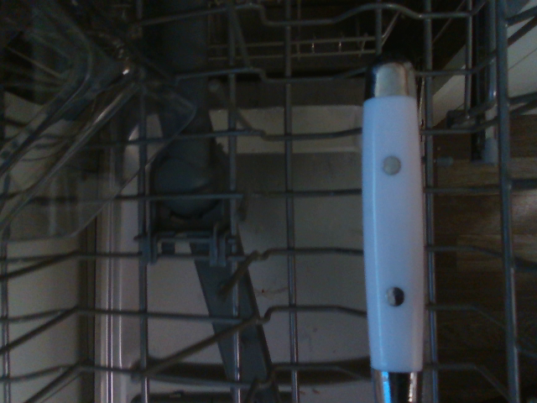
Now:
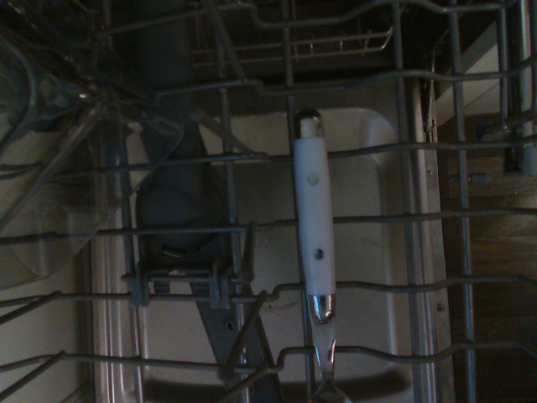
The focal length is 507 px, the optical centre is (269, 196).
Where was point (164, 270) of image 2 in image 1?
[172, 232]
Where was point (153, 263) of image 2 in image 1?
[162, 226]
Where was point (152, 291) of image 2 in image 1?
[159, 251]
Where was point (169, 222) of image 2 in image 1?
[177, 189]
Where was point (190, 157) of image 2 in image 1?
[199, 133]
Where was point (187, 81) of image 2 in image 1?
[200, 68]
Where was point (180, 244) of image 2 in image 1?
[186, 210]
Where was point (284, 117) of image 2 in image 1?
[285, 112]
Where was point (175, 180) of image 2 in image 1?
[185, 153]
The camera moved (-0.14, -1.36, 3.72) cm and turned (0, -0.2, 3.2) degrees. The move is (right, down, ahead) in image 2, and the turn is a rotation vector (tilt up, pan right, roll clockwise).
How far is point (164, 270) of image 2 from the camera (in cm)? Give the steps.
In image 1: (172, 232)
Lens distortion: small
With the camera's turn undone = (172, 232) rotated by (0, 0.2, -3.2) degrees = (176, 237)
Parallax in y = 237 - 270 = -33 px
Pixels from centre = 237 - 196 = 41 px
Depth = (focal length × move down - pixels from centre × move ahead) / parallax = (507 × (-1.36) - 41 × 3.72) / (-33) = (-689.52 - 152.52) / (-33) = -842.04 / (-33) = 25.5 cm
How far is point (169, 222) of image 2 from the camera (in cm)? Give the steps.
In image 1: (177, 189)
Lens distortion: small
With the camera's turn undone = (177, 189) rotated by (0, 0.2, -3.2) degrees = (179, 194)
Parallax in y = 194 - 222 = -28 px
Pixels from centre = 194 - 196 = -2 px
Depth = (focal length × move down - pixels from centre × move ahead) / parallax = (507 × (-1.36) - (-2) × 3.72) / (-28) = (-689.52 - (-7.44)) / (-28) = -682.08 / (-28) = 24.4 cm
